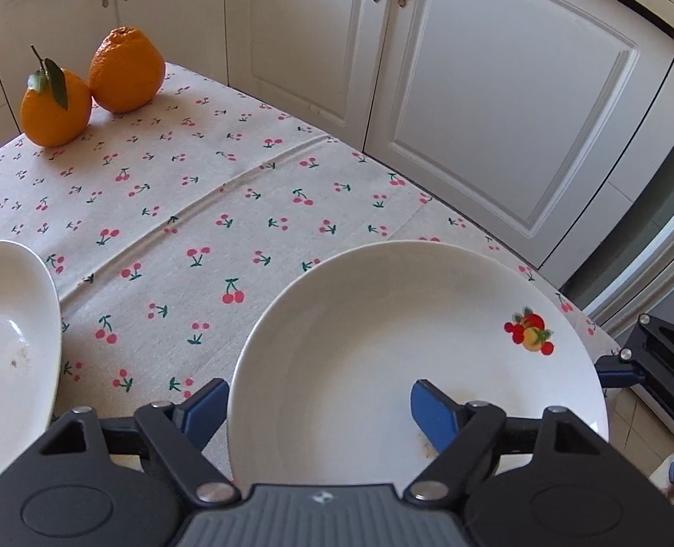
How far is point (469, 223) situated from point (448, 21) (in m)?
0.628

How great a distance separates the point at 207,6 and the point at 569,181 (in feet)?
3.815

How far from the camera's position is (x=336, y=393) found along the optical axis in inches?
6.08

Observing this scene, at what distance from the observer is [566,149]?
2.026 feet

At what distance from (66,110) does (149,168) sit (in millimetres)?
115

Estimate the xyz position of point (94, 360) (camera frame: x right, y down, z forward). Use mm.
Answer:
(-129, 44, 159)

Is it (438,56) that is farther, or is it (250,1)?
(250,1)

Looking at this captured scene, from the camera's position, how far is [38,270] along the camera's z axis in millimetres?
151

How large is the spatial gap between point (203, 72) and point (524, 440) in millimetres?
1372

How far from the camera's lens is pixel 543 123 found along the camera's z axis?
2.036ft

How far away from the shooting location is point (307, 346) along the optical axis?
0.508ft

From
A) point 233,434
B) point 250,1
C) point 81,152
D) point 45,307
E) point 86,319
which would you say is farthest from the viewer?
point 250,1

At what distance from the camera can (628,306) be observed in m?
0.455

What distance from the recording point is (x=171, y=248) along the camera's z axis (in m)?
0.209

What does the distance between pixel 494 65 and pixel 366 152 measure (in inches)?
18.66

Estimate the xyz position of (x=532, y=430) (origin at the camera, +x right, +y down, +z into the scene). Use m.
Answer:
(0.055, 0.042, 0.083)

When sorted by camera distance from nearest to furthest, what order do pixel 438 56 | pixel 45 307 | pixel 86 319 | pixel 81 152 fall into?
pixel 45 307, pixel 86 319, pixel 81 152, pixel 438 56

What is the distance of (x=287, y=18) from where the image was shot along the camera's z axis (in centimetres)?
85.3

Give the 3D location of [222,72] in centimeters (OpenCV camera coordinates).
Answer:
(-41.2, -75.4, 115.5)

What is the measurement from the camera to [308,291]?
0.517ft

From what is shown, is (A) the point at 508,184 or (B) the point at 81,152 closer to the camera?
(B) the point at 81,152

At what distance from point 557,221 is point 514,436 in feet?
2.668

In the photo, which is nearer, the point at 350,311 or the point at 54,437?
the point at 54,437
